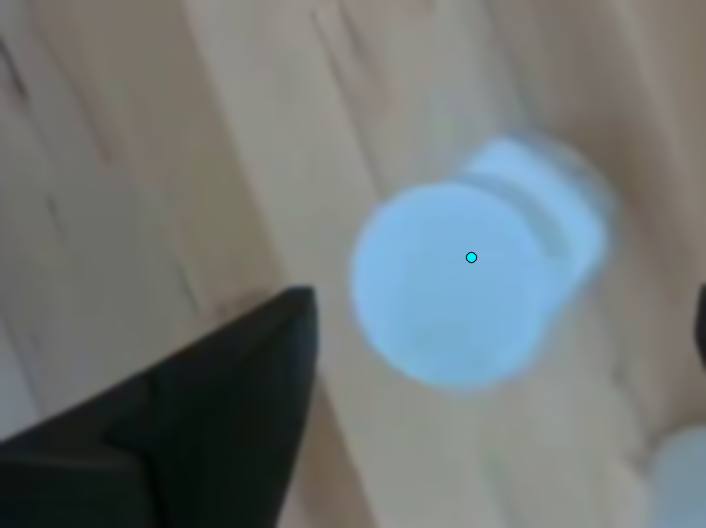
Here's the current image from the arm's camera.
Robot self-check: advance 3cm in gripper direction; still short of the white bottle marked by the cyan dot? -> no
